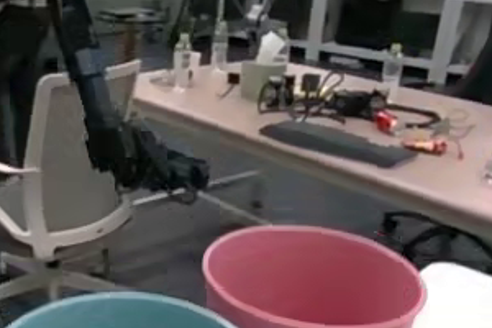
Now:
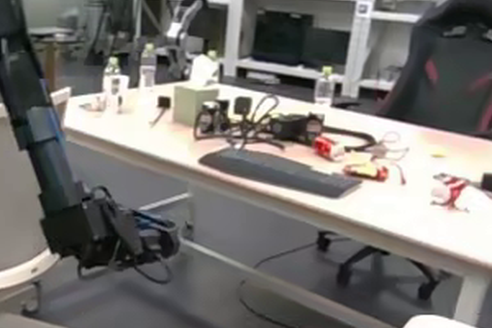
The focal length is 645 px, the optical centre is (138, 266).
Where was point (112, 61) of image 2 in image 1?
[183, 37]
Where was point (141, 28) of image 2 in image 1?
[224, 11]
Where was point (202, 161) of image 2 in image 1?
[262, 132]
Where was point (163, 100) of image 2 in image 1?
[232, 77]
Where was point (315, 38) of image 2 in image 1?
[403, 22]
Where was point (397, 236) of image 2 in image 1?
[443, 204]
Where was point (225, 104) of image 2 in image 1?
[291, 79]
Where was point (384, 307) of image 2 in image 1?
hidden
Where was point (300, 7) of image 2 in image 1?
out of view
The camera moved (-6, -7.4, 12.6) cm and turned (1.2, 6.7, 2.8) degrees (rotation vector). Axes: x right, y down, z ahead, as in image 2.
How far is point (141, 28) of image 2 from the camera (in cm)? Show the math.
In image 1: (224, 11)
Lens distortion: small
Without the rotation = (224, 11) rotated by (-1.2, -6.7, -2.8) degrees = (136, 26)
Parallax in x = 136 - 141 = -5 px, too small to triangulate
Depth by eye ≈ 720.3 cm
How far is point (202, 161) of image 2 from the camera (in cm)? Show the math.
In image 1: (262, 132)
Lens distortion: small
Without the rotation = (262, 132) rotated by (-1.2, -6.7, -2.8) degrees = (179, 144)
Parallax in x = 179 - 202 = -23 px
Pixels from centre = 179 - 138 = 41 px
Depth = (focal length · move right - pixels from centre · move ahead) / parallax = (645 · (-6) - 41 · 12.6) / (-23) = (-3870 - 516.6) / (-23) = -4386.6 / (-23) = 190.7 cm
